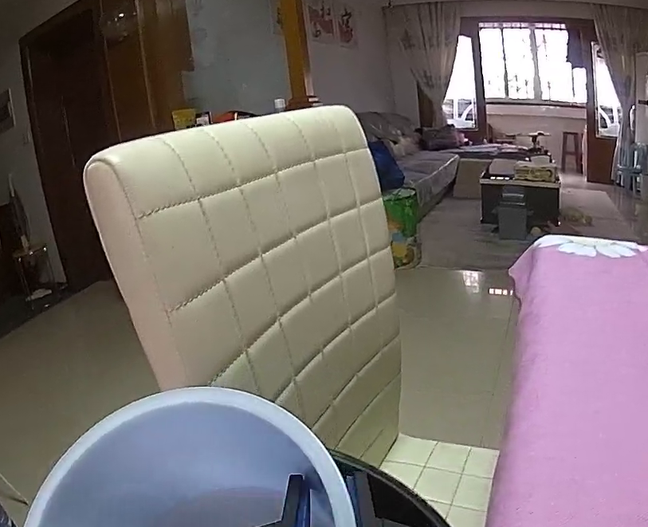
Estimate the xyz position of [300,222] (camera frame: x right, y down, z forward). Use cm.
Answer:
(-2.4, -4.2, 49.4)

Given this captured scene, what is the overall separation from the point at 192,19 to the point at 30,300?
236.9 cm

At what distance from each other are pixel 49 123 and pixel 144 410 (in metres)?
3.686

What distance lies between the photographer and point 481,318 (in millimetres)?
2170

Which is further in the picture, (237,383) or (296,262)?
(296,262)

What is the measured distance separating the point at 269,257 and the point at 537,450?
0.918ft

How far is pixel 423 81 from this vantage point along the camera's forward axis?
18.590ft

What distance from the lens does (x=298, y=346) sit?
47.2cm

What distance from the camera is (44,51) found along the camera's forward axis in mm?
2892

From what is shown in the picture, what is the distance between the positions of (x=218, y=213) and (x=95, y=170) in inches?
4.26

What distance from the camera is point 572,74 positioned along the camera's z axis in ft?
16.384

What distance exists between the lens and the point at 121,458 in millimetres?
120

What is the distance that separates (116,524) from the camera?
11.6 centimetres

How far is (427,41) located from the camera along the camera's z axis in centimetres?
547.2

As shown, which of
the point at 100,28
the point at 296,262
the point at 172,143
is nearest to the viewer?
the point at 172,143

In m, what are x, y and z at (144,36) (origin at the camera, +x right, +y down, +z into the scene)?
(-0.932, -1.258, 2.310)

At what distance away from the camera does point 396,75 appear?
572.9 centimetres

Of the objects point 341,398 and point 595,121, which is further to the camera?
point 595,121

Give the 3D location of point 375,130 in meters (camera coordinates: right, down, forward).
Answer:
(0.498, -1.324, 4.703)

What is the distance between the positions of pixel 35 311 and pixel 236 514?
11.888 feet

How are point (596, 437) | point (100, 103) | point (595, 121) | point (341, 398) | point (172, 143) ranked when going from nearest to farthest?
point (596, 437) → point (172, 143) → point (341, 398) → point (100, 103) → point (595, 121)

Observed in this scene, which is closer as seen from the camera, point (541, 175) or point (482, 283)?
point (482, 283)

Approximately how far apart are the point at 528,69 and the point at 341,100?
96.24 inches
